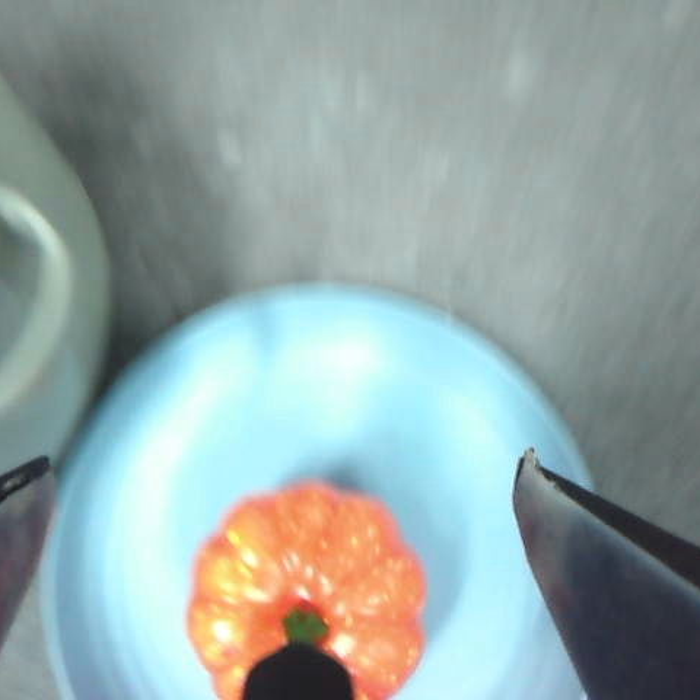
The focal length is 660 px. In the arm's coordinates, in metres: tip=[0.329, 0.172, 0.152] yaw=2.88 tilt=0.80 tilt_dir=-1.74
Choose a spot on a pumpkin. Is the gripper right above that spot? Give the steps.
Pumpkin: pixel (308, 585)
Going straight down, the gripper lands at: (307, 535)
Error right in the image ~ 0.001 m
Error up in the image ~ -0.014 m
Image right, in the arm's axes = (cos(yaw), sin(yaw)) = (cos(2.88), sin(2.88)) = (-0.966, 0.259)
Image up, in the arm's axes = (-sin(yaw), cos(yaw)) = (-0.259, -0.966)
Move = error right * image right + error up * image up = 0.001 * (-0.966, 0.259) + (-0.014) * (-0.259, -0.966) = (0.003, 0.014) m
Target = tip + move = (0.329, 0.172) + (0.003, 0.014) = (0.332, 0.186) m
Length of the move = sqrt(0.003**2 + 0.014**2) = 0.014 m
Lined up (within 0.02 m)? 0.014 < 0.02, so yes
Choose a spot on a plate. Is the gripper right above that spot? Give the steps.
Plate: pixel (305, 379)
Going straight down, the gripper lands at: (307, 535)
Error right in the image ~ -0.003 m
Error up in the image ~ 0.073 m
Image right, in the arm's axes = (cos(yaw), sin(yaw)) = (cos(2.88), sin(2.88)) = (-0.966, 0.259)
Image up, in the arm's axes = (-sin(yaw), cos(yaw)) = (-0.259, -0.966)
Move = error right * image right + error up * image up = -0.003 * (-0.966, 0.259) + 0.073 * (-0.259, -0.966) = (-0.016, -0.071) m
Target = tip + move = (0.329, 0.172) + (-0.016, -0.071) = (0.313, 0.101) m
Length of the move = sqrt((-0.016)**2 + (-0.071)**2) = 0.073 m
Lined up (within 0.02 m)? 0.073 >= 0.02, so no
